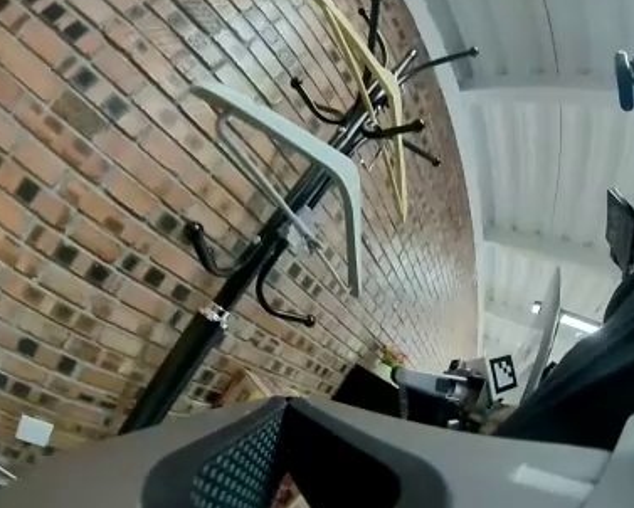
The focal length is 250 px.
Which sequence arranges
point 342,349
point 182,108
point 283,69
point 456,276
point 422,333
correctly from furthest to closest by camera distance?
point 456,276 → point 422,333 → point 342,349 → point 283,69 → point 182,108

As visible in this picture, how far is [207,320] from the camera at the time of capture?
31.8 centimetres

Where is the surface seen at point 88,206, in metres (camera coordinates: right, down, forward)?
(-0.453, -0.106, 0.388)

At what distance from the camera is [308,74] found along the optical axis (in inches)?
26.73

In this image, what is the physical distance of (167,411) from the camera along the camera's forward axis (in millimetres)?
296

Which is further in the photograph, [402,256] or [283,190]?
[402,256]

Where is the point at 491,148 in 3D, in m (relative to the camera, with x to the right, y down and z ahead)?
(1.473, -0.887, 1.886)

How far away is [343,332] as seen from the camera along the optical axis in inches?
41.79

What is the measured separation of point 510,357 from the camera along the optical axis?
1.063 ft

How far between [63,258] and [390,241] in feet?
3.800

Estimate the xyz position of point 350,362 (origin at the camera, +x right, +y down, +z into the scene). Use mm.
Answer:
(171, 524, 1168)

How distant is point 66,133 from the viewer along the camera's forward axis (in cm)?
33.0

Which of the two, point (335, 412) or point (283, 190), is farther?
point (283, 190)

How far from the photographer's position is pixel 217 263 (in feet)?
2.016

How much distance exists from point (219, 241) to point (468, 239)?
211.3 centimetres

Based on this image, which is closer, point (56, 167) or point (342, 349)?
point (56, 167)

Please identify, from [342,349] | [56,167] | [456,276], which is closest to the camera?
[56,167]

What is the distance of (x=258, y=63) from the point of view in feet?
1.866

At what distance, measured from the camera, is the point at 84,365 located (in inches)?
16.29

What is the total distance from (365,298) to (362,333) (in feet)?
0.626

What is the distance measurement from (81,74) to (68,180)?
220 mm

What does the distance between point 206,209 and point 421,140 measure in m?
1.087

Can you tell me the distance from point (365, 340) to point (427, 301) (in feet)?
2.321
